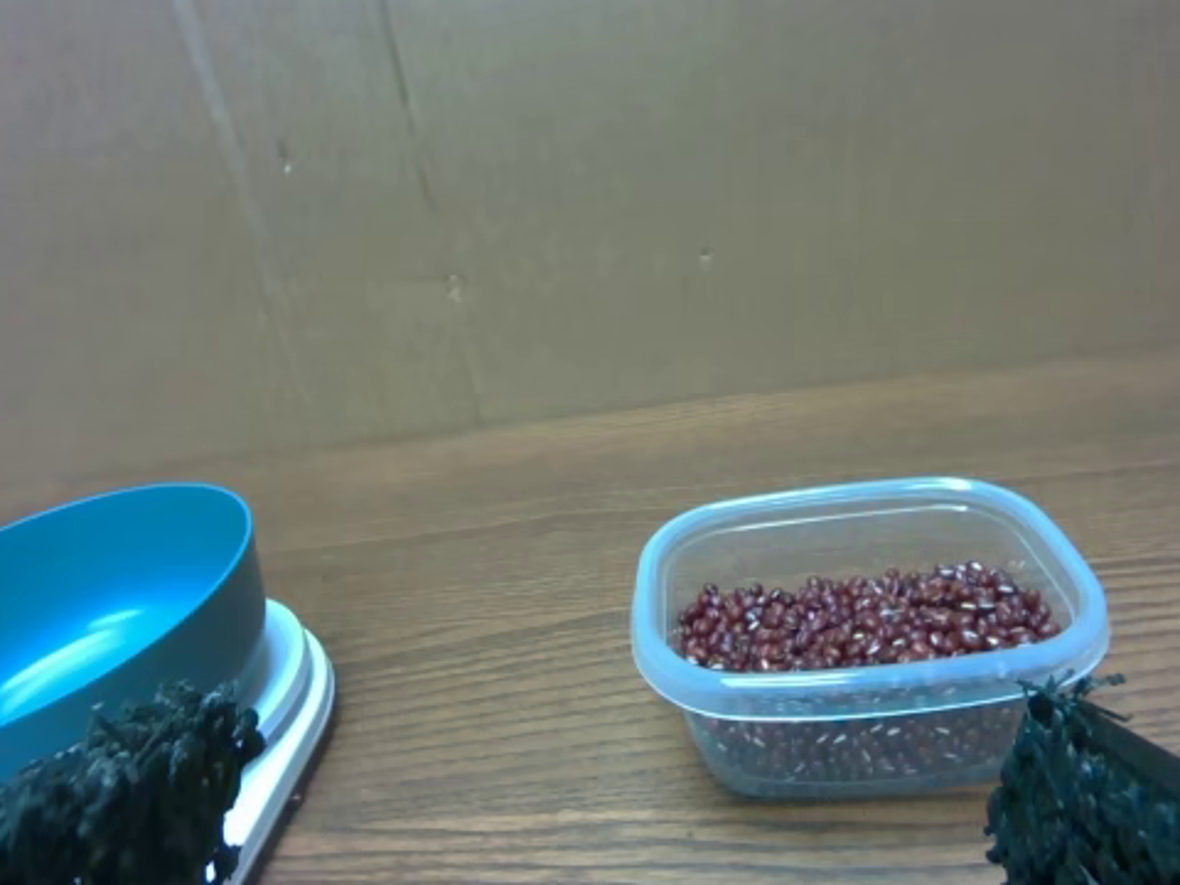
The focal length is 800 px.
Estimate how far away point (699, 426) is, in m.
0.59
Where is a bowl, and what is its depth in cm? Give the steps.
Pixel: (891, 728)
Edge pixels: (636, 660), (1106, 617)
Size in the image = sqrt((1106 - 636)^2 + (660 - 617)^2) = 472 px
Physical size: about 15.2 cm
Distance = focal length * physical size / size in the image = 800 * 15.2 / 472 = 25.8 cm
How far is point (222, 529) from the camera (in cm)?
36.6
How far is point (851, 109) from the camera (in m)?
0.54
